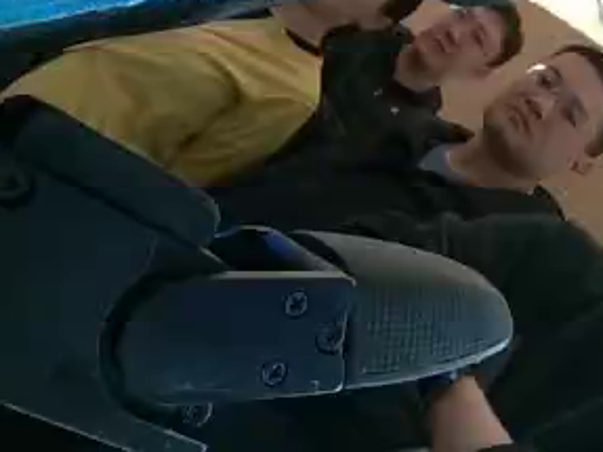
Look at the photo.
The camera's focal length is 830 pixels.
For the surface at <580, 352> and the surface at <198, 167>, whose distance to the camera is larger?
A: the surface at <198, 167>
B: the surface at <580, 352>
A
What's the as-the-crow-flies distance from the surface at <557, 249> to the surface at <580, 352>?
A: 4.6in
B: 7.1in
A
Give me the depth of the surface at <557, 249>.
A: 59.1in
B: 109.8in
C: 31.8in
C
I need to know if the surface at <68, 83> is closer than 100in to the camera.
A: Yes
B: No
A
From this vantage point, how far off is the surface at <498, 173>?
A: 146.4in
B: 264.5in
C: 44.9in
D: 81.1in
C
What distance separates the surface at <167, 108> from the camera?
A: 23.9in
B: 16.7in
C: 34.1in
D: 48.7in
D
